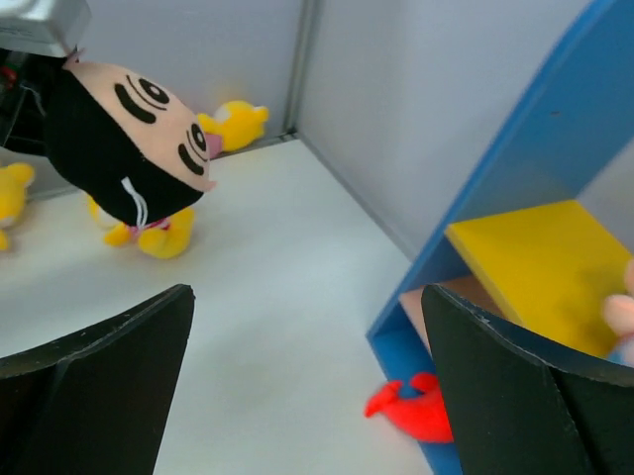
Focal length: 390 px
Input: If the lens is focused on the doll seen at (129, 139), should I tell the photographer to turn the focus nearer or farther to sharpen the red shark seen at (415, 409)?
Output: farther
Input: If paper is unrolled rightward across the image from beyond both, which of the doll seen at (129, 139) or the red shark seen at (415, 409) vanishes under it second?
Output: the red shark
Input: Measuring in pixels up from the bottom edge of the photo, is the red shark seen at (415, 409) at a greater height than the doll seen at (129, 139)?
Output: no
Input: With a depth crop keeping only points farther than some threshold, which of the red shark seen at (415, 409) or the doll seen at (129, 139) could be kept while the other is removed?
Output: the red shark
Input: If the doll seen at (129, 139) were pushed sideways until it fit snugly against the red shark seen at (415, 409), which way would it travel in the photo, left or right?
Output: right
